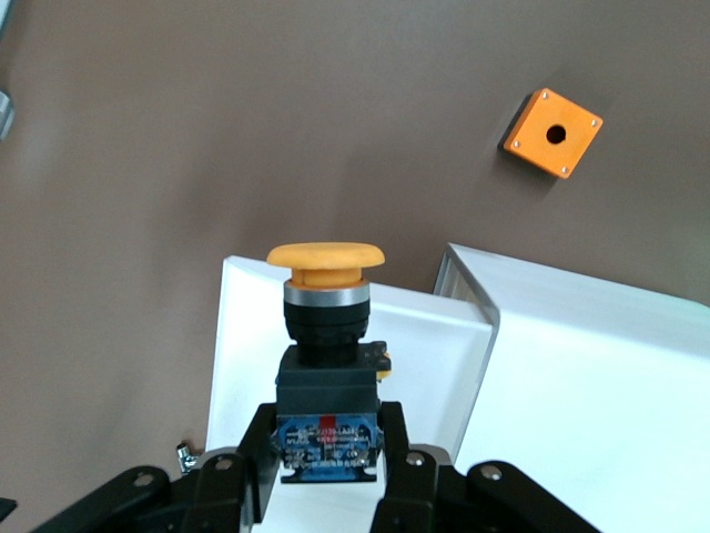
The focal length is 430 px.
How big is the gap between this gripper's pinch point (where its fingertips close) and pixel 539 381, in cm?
22.0

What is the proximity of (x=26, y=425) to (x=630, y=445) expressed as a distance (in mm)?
895

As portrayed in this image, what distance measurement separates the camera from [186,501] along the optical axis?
4.22 inches

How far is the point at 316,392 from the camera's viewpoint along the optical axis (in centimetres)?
13.6

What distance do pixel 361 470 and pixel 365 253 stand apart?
0.234ft

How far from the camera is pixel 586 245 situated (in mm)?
576

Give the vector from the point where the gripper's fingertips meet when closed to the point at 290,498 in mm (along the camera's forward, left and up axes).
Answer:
(278, 59, -178)

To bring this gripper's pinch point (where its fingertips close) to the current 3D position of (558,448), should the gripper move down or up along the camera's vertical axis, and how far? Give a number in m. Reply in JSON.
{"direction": "down", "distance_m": 0.083}

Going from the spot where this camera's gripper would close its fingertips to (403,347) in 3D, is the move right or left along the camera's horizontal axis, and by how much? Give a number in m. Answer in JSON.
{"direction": "right", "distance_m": 0.048}

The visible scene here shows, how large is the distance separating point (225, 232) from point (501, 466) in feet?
1.831

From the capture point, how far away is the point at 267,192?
0.589 m

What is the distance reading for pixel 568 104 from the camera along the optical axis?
47.2 cm

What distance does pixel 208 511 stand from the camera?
0.091 m

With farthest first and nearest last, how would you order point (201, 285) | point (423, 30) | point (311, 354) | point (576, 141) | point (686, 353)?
point (201, 285), point (423, 30), point (576, 141), point (686, 353), point (311, 354)

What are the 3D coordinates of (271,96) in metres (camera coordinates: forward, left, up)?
(0.552, 0.111, 0.222)

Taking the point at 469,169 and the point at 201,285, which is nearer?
the point at 469,169

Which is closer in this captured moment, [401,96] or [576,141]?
[576,141]

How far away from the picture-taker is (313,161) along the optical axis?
572 millimetres

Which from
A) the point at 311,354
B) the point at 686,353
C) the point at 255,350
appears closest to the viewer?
the point at 311,354

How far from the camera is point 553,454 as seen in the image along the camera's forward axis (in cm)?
34.1

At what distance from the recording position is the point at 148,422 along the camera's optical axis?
0.715 m

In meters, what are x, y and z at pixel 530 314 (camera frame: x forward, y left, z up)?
(0.320, -0.130, -0.035)

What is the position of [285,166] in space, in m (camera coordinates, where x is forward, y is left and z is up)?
(0.576, 0.097, 0.137)

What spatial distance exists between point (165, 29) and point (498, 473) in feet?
2.041

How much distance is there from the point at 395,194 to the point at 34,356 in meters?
0.638

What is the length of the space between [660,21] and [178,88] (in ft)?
1.942

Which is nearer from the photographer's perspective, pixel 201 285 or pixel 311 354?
pixel 311 354
